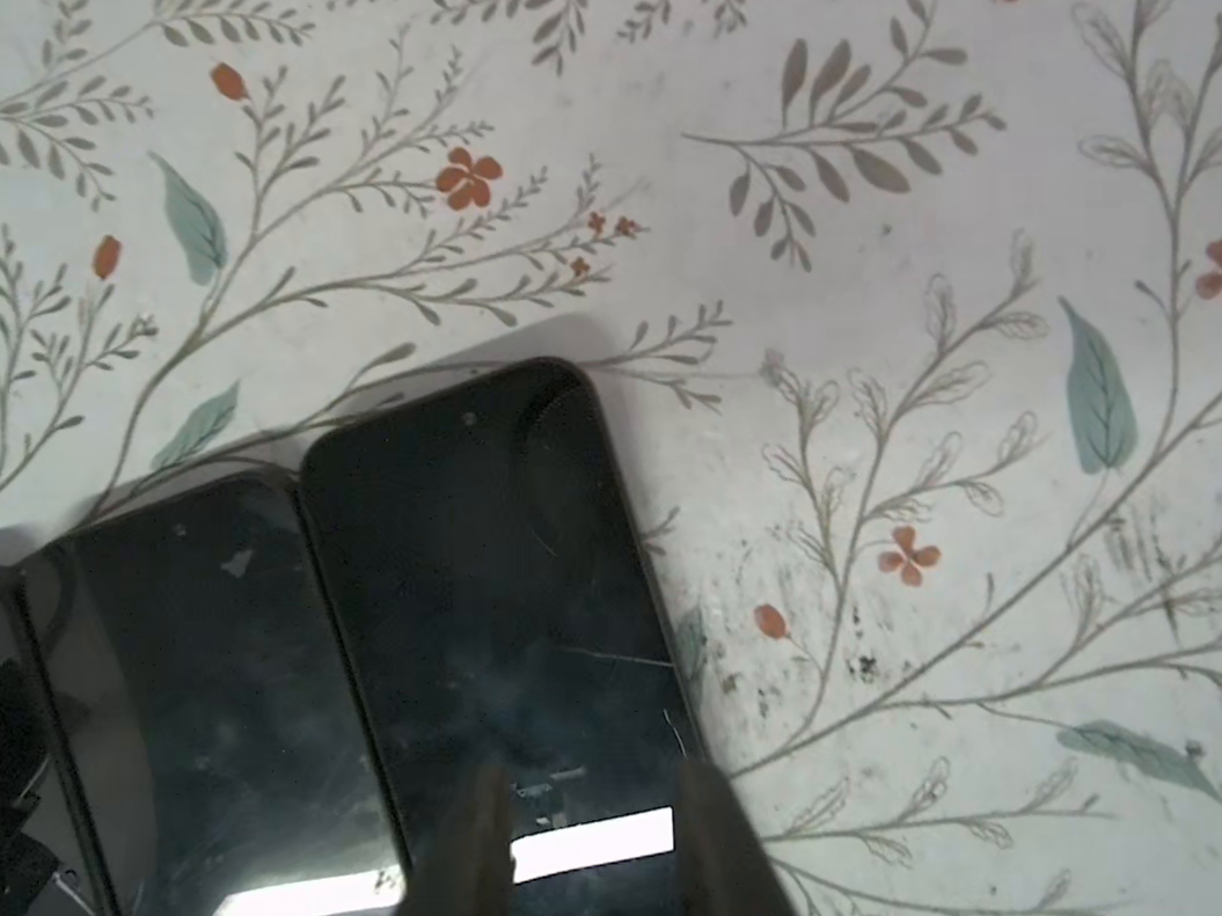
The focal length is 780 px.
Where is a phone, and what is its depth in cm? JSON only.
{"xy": [490, 590], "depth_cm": 17.0}
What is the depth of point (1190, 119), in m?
0.17
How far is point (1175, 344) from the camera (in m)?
0.17
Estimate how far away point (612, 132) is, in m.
0.18
